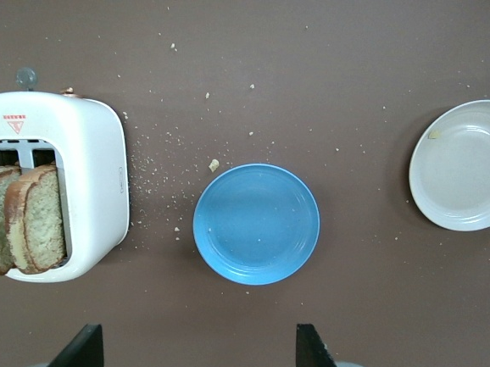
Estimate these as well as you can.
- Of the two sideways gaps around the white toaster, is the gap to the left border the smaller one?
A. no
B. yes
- B
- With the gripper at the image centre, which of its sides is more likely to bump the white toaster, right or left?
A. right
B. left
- B
